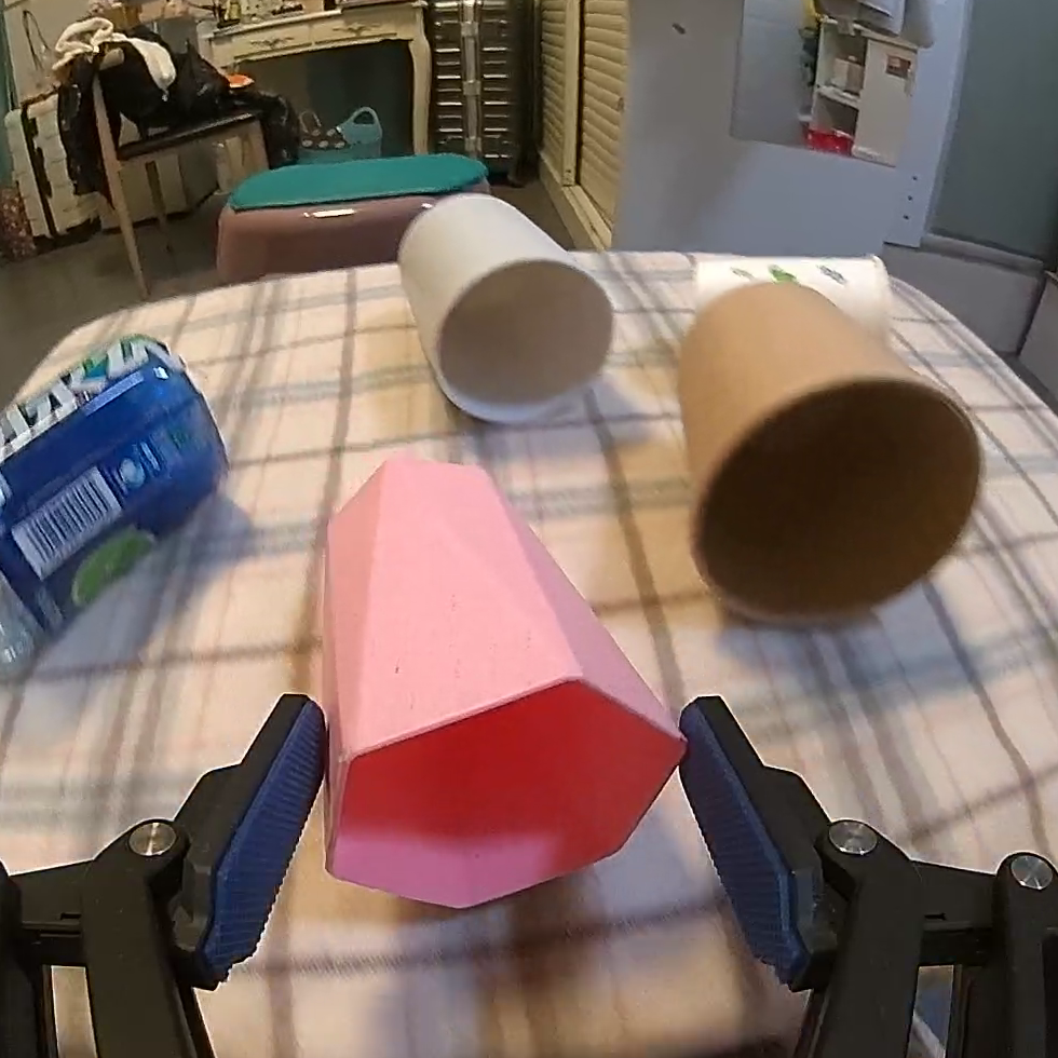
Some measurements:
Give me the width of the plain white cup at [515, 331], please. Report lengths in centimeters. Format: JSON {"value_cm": 6.2}
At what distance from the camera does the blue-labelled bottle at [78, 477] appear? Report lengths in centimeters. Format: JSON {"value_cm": 17.0}
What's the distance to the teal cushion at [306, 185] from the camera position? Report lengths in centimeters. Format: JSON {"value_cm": 68.7}
